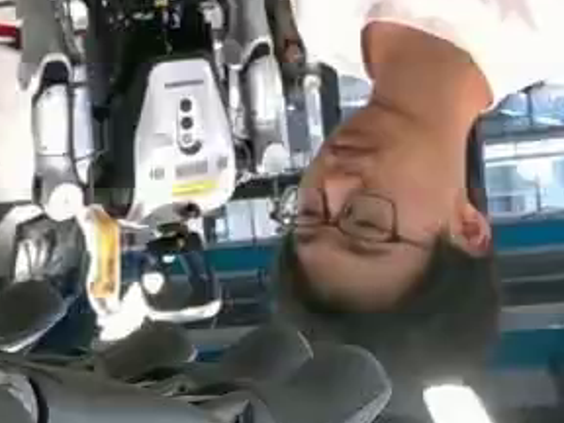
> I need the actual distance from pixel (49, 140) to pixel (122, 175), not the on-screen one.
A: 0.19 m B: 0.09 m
A
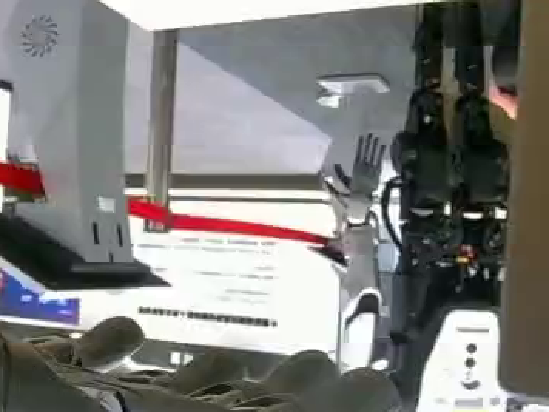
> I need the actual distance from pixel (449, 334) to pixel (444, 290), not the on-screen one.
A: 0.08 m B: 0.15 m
B
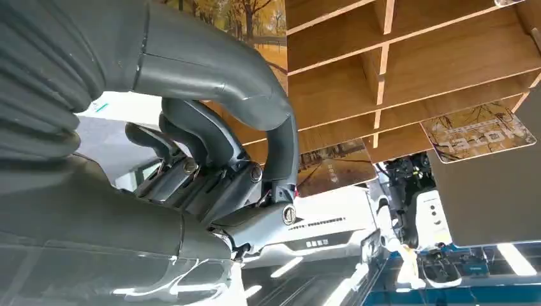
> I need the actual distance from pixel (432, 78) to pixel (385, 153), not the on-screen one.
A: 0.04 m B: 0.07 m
B
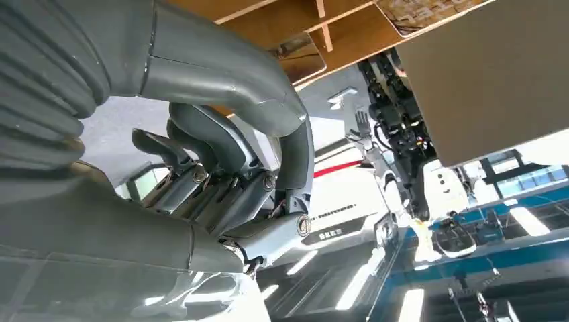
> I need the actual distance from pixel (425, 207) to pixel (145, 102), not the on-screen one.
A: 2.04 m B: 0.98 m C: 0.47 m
A
